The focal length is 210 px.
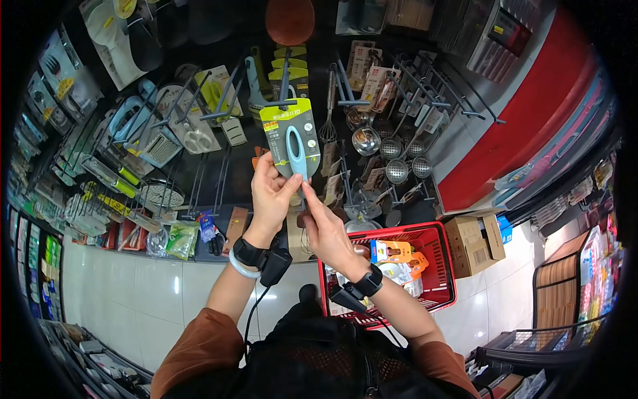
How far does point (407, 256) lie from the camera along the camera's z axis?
0.664 m

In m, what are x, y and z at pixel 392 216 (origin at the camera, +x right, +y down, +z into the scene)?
(0.314, 0.089, 0.831)

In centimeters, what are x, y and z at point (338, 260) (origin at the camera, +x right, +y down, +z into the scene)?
(3.0, 10.1, 30.8)

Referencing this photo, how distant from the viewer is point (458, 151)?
50.5cm

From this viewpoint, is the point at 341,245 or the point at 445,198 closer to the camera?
the point at 341,245

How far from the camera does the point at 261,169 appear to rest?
0.306 metres

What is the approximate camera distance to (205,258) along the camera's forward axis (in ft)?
3.569

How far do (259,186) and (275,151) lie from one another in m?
0.061

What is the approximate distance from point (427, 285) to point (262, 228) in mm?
732

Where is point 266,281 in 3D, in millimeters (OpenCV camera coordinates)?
(-84, 139, 304)

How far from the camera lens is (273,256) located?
0.300m

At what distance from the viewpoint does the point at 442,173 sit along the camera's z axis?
594 mm

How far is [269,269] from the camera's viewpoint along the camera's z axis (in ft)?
0.989

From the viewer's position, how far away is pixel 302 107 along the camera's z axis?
0.279m

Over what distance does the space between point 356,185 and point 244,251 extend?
72.2 centimetres

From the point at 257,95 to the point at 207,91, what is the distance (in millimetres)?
124

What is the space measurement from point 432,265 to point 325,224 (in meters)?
0.607

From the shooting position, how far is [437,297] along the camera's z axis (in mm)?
603

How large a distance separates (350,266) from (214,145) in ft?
1.649
